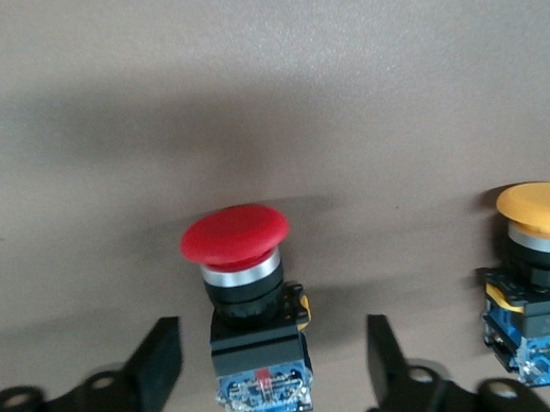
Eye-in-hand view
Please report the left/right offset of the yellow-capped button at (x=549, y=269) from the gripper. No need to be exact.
10cm right

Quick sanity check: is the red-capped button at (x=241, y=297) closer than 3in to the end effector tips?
yes

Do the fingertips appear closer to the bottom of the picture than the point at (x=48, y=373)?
no

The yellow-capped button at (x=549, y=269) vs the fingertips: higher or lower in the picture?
higher

